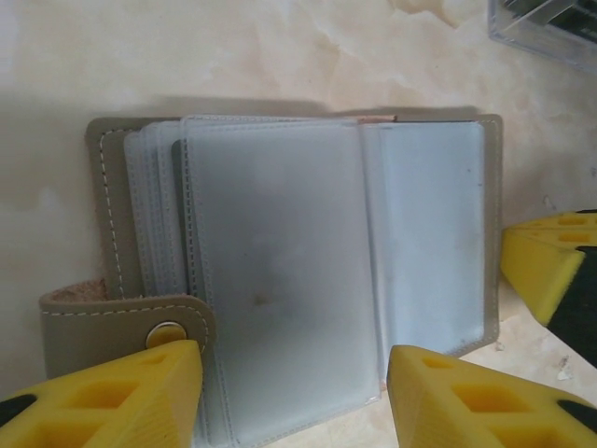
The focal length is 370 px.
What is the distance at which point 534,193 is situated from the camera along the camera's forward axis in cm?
18.7

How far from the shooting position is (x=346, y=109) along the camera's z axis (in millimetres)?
133

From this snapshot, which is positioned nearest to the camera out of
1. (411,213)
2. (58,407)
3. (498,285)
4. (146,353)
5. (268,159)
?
(58,407)

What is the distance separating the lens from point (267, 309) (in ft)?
0.345

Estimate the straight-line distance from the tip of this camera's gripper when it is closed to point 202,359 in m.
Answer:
0.024

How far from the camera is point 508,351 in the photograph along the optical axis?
0.181 meters

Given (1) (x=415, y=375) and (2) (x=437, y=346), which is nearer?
(1) (x=415, y=375)

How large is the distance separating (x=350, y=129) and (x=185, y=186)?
0.055 metres

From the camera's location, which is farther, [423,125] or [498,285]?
[498,285]

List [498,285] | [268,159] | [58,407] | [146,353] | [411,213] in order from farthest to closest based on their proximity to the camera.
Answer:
[498,285] → [411,213] → [268,159] → [146,353] → [58,407]

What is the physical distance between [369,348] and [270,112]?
8.5cm

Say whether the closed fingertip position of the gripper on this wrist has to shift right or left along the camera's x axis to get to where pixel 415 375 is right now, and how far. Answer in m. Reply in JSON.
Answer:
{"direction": "right", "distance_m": 0.025}

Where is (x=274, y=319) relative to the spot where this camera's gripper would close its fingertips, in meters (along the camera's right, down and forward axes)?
(-0.006, -0.008, 0.013)

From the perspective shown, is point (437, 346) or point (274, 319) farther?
point (437, 346)

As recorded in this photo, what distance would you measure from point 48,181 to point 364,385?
11.3 cm

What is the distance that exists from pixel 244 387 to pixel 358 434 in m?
0.063

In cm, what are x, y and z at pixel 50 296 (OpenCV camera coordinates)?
(-6.1, 1.8, 9.2)

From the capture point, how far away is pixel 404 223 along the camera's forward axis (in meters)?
0.132

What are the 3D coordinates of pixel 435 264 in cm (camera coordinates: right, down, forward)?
(5.5, 1.4, 14.1)

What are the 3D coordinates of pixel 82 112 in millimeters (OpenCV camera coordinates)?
(-55, -30, 95)

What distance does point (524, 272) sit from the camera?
15.6 centimetres

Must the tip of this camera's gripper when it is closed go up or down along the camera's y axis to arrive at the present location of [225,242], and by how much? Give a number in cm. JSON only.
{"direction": "up", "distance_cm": 3.0}

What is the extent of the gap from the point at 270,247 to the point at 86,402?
5.6 cm

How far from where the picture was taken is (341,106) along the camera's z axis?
0.132 metres

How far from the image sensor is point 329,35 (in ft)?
0.422

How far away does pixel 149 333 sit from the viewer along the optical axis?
0.274ft

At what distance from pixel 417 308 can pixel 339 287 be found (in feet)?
0.133
